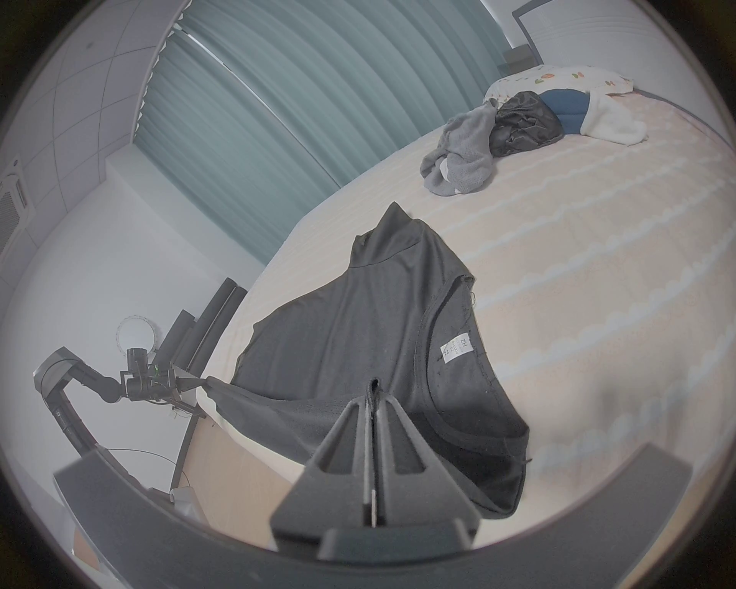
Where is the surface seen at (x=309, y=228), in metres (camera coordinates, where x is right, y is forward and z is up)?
(-0.334, 1.076, 0.379)

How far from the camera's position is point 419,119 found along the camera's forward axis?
1.099 meters

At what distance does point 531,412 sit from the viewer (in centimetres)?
10.9

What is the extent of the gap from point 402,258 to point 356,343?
153mm

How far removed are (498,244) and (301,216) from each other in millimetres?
2042

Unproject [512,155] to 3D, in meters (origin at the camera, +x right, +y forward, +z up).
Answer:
(0.314, 0.314, 0.302)

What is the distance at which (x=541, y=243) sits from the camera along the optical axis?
0.589 feet

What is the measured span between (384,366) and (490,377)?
0.112m

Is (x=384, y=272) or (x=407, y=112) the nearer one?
(x=384, y=272)

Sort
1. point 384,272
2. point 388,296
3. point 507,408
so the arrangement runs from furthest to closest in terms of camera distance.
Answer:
point 384,272, point 388,296, point 507,408

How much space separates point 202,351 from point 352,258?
7.278 feet

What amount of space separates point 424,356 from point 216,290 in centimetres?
264.4

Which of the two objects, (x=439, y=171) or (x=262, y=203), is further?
(x=262, y=203)

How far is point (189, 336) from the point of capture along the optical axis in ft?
5.325

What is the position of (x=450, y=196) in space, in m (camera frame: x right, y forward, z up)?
(0.166, 0.357, 0.198)

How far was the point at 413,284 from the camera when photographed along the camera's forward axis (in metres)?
0.260

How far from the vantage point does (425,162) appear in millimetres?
444

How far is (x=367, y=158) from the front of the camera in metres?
1.388

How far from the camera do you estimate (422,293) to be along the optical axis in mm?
244

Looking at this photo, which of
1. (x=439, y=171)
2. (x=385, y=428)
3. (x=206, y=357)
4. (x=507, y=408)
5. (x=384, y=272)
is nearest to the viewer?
(x=385, y=428)

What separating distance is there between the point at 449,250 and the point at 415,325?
4.76 inches

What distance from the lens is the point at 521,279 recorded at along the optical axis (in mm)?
176

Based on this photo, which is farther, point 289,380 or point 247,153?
point 247,153
